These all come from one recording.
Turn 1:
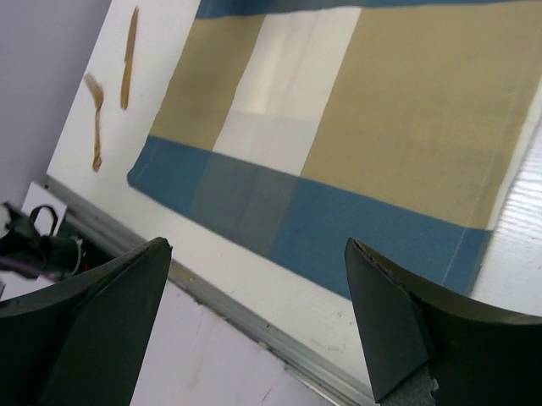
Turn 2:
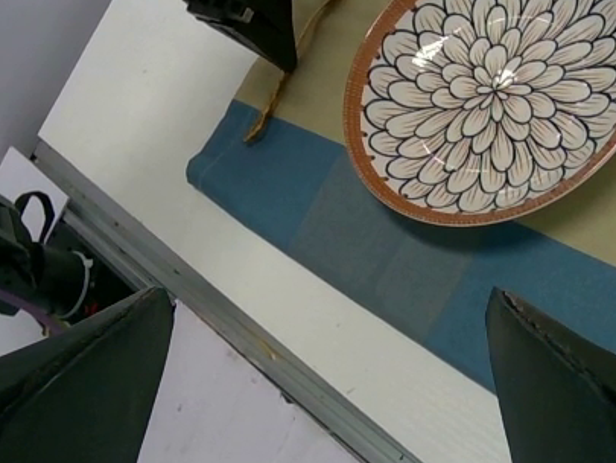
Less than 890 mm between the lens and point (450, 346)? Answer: Yes.
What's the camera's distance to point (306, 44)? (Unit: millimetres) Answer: 521
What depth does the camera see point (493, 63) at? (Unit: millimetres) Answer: 394
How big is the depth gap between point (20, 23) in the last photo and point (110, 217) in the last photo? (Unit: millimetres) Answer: 135
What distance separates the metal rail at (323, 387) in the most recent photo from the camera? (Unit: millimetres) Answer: 412
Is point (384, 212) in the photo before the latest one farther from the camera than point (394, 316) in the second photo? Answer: No.
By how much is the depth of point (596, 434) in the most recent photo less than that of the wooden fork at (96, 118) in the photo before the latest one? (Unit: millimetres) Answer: 558
